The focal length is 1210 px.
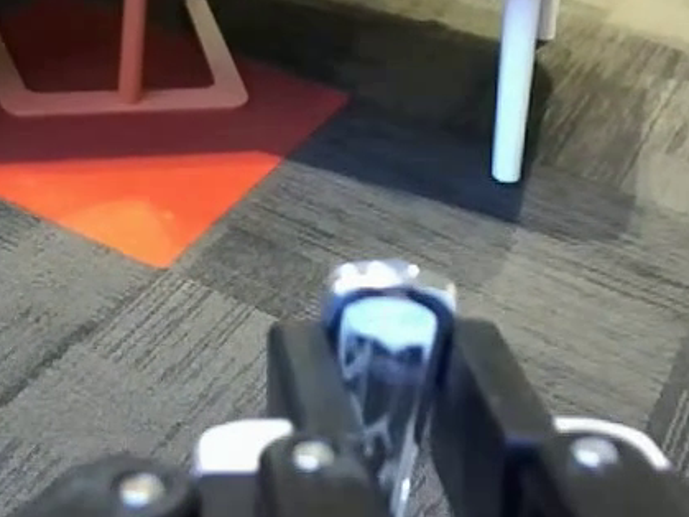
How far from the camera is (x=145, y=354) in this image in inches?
58.43

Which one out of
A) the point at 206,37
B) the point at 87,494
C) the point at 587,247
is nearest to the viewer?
the point at 87,494

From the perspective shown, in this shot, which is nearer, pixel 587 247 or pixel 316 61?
pixel 587 247

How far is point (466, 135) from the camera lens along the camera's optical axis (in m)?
2.114

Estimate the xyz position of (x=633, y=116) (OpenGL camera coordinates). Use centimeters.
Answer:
(51.1, 25.6, -228.6)

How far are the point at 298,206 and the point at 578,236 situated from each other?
429mm

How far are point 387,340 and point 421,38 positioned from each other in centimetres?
228.9

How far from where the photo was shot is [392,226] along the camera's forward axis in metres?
1.838

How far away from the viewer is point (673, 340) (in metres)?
1.741

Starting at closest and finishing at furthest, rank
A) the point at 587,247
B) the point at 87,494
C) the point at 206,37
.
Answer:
the point at 87,494
the point at 587,247
the point at 206,37

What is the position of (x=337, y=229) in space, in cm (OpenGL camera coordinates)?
(-1.3, 4.2, -180.1)

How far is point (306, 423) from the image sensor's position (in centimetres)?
14.1

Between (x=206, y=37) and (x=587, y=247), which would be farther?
(x=206, y=37)

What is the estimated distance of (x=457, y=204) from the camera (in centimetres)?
192.8

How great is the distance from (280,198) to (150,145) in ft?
0.760

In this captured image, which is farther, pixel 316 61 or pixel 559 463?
pixel 316 61

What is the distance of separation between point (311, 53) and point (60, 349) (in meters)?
0.991

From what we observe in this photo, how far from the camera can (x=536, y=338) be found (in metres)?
1.677

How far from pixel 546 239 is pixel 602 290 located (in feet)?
0.432

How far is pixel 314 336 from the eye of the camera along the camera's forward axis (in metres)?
0.162

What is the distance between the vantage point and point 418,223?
1.860m

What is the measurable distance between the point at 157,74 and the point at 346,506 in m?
2.019

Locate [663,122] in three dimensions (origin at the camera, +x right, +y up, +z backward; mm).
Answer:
(560, 243, -2283)
